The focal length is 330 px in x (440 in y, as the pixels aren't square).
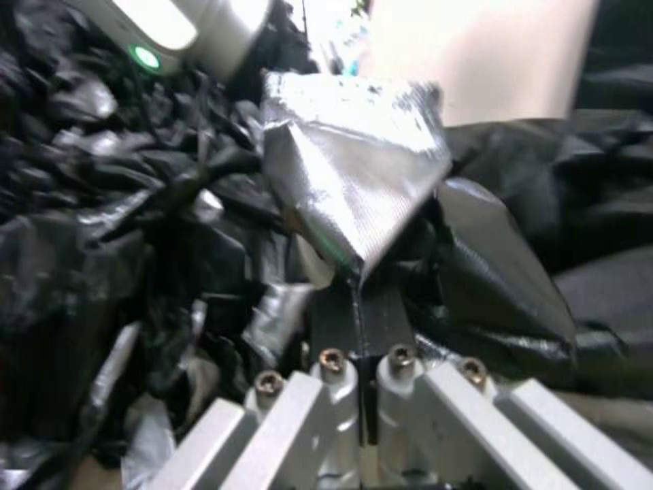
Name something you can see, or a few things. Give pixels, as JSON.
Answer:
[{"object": "bag", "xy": [354, 184]}]

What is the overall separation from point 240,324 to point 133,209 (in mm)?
220

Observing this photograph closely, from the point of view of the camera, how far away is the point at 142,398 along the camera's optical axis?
0.44 m

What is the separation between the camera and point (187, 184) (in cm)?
53.4

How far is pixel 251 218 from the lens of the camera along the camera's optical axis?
2.166 feet

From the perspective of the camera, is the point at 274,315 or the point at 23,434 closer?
the point at 23,434

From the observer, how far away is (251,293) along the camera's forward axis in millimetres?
608

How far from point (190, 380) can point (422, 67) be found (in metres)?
0.56

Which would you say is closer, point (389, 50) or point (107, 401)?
point (107, 401)

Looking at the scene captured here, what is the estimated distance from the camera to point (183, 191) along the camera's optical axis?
0.53 metres

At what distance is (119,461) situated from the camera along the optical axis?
1.331ft

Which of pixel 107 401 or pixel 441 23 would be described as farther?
pixel 441 23

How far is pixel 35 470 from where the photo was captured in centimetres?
32.8

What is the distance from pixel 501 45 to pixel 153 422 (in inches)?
25.50

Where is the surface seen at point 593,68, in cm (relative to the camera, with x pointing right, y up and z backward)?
(32.3, 16.3, -39.3)

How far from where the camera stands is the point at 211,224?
0.59 metres

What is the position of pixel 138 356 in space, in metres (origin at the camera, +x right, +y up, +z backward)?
(-0.250, -0.109, -0.437)

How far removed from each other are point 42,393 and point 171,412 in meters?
0.15
